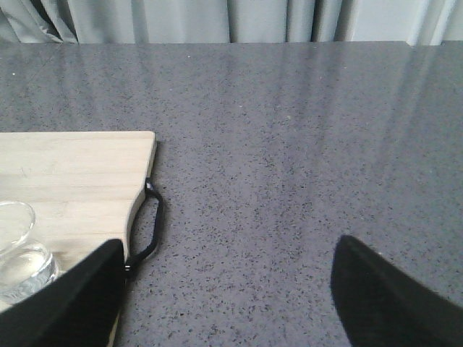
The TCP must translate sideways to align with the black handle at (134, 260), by 8 centimetres to the left.
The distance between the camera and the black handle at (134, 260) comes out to 29 centimetres.
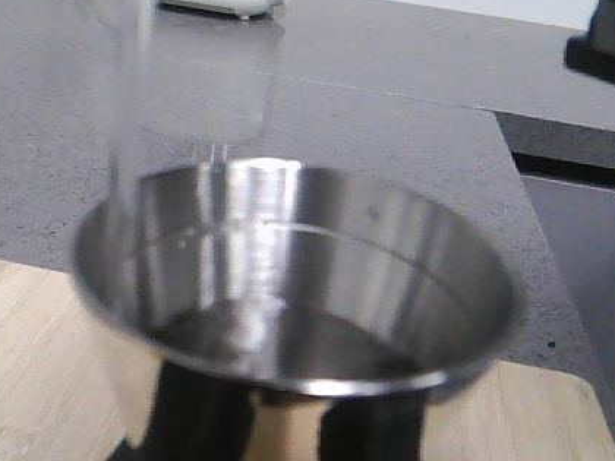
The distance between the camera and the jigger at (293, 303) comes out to 11 centimetres.
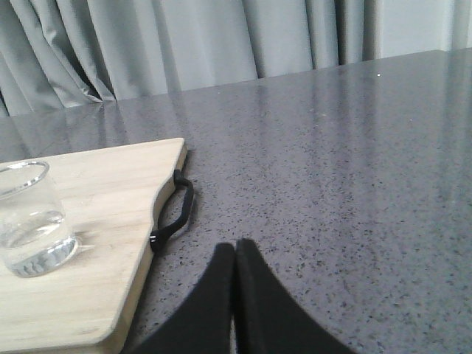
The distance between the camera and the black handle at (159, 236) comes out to 26 centimetres.
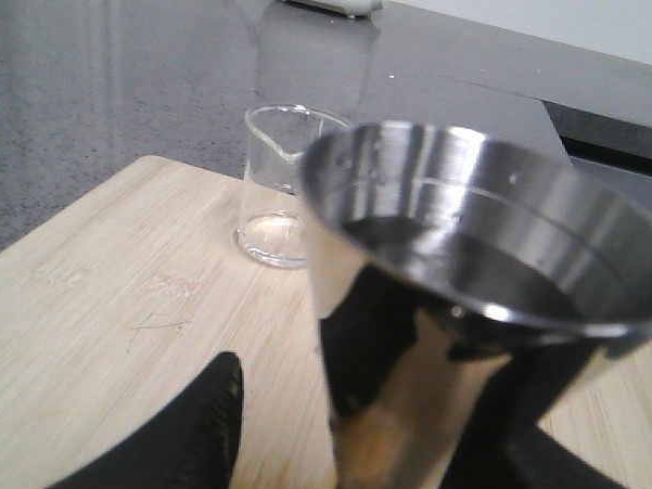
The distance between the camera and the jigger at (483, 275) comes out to 9 centimetres.
